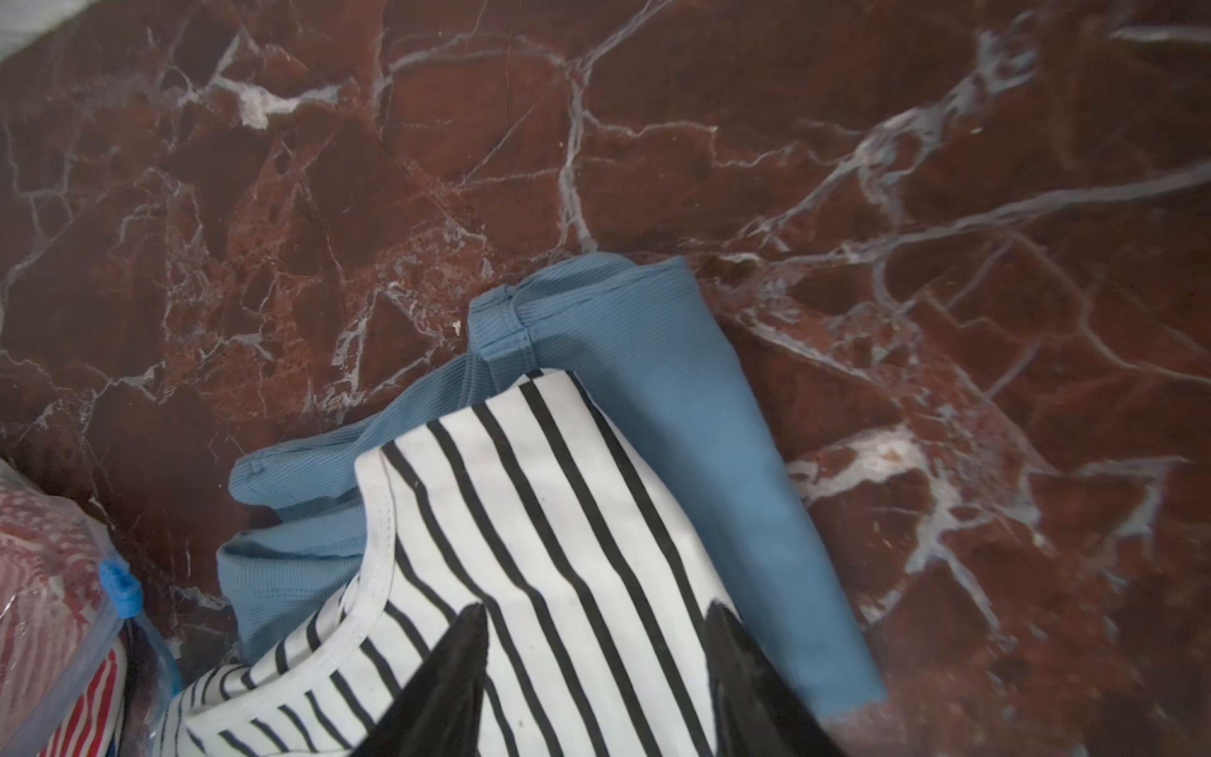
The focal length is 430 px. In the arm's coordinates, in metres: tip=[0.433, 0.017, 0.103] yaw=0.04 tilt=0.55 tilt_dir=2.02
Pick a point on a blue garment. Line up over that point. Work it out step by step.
Blue garment: at (612, 319)
Going straight down, the gripper lands at: (632, 537)
Error right in the picture ≈ -0.009 m
Error up in the picture ≈ 0.074 m
Picture right, in the arm's axes = (cos(yaw), sin(yaw)) = (cos(0.04), sin(0.04)) = (0.999, 0.040)
Picture up, in the arm's axes = (-sin(yaw), cos(yaw)) = (-0.040, 0.999)
Move = error right × picture right + error up × picture up = -0.009 × (0.999, 0.040) + 0.074 × (-0.040, 0.999) = (-0.012, 0.074) m
Target = tip + move = (0.433, 0.017) + (-0.012, 0.074) = (0.421, 0.091) m
Distance to move = √((-0.012)² + 0.074²) = 0.075 m
Lined up before moving (within 0.02 m)? 0.075 ≥ 0.02, so no
